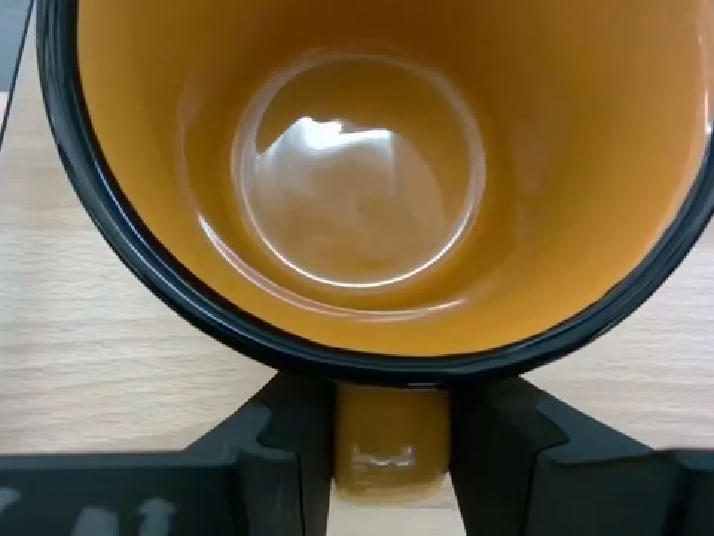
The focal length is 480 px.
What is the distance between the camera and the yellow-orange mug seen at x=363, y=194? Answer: 128 millimetres.
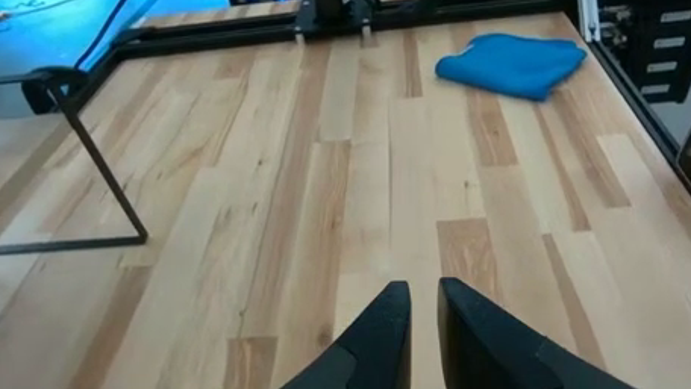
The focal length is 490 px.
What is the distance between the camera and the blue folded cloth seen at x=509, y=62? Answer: 654 millimetres.
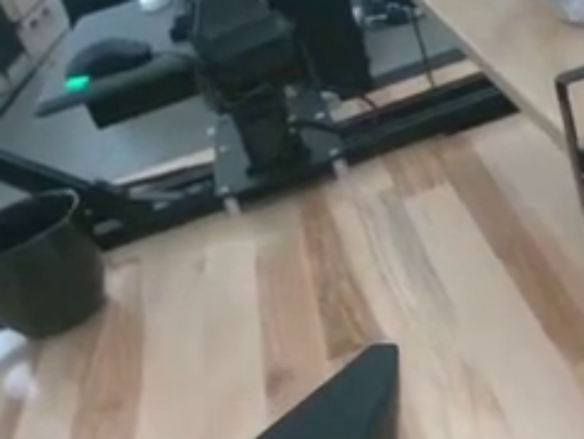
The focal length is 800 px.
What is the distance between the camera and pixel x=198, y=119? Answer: 1052 millimetres.
